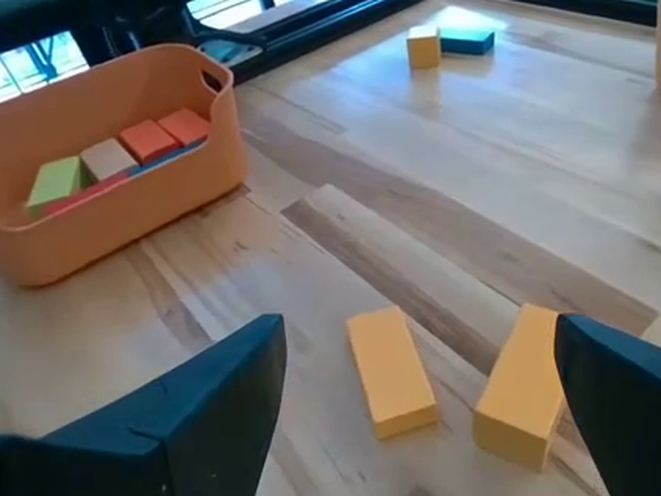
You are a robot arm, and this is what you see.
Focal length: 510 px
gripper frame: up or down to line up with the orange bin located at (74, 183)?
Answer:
Down.
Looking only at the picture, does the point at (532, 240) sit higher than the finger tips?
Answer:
Yes.
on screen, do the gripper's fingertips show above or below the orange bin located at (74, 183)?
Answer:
Below.
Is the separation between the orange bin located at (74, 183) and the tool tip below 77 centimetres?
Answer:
Yes.
